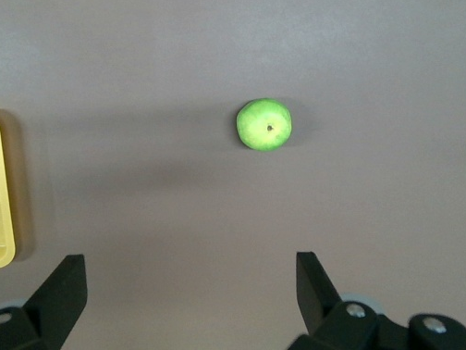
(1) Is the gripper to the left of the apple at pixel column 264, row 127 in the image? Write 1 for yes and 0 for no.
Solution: 1
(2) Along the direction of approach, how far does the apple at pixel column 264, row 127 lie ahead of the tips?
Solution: About 13 in.
